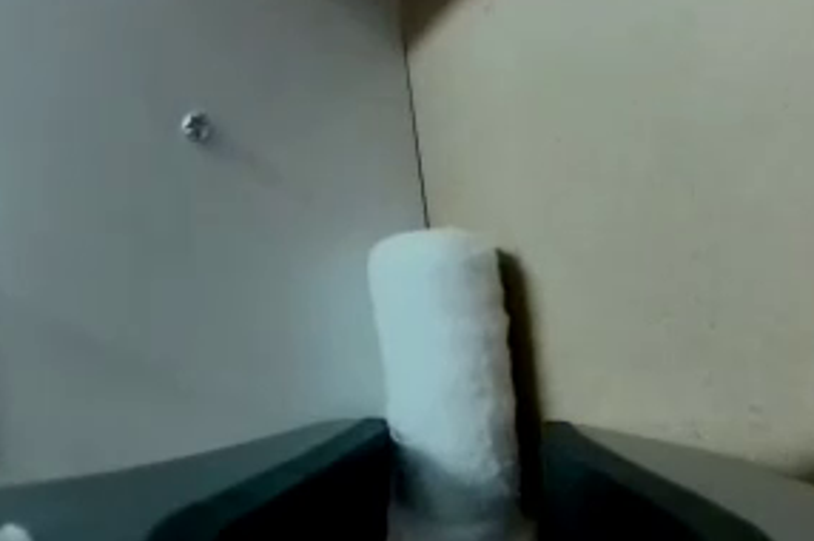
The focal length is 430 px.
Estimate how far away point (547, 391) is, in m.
0.104
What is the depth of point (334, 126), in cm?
12.0
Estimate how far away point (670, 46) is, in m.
0.084
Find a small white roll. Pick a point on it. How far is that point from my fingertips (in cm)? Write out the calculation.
Where the fingertips would meet: at (444, 416), depth ≈ 10.7 cm
Small white roll: at (434, 286), depth ≈ 9.7 cm
Ahead = object depth − fingertip depth = 9.7 − 10.7 = -1.0 cm
Right of the fingertips ≈ -0.2 cm
Down from the fingertips ≈ -3.7 cm
Distance = √(ahead² + right² + down²) = √((-1.0)² + (-0.2)² + (-3.7)²) = 3.8 cm
